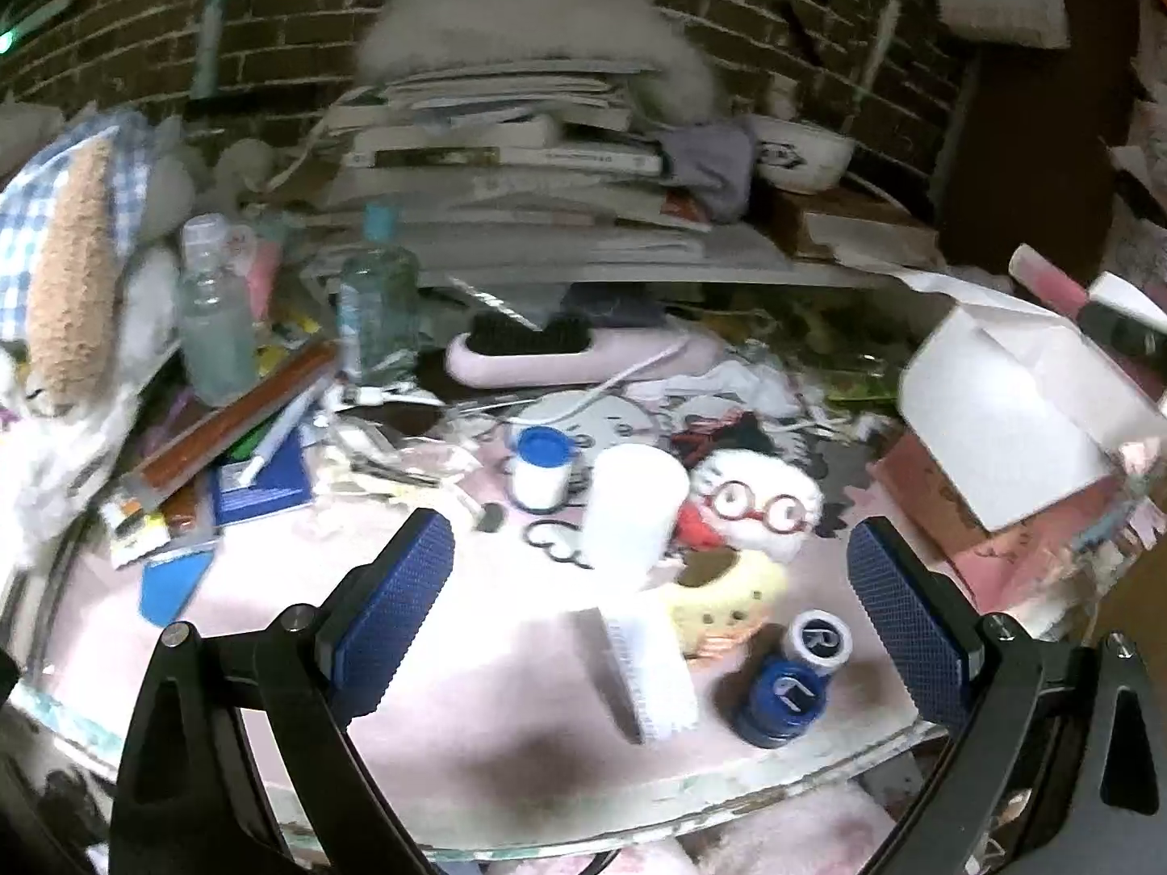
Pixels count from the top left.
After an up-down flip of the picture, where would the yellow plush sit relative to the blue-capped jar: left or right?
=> Right.
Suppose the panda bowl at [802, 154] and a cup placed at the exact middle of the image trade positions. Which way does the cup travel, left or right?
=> Right.
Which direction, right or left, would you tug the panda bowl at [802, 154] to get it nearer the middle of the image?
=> Left.
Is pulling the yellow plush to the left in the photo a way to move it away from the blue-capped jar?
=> No.
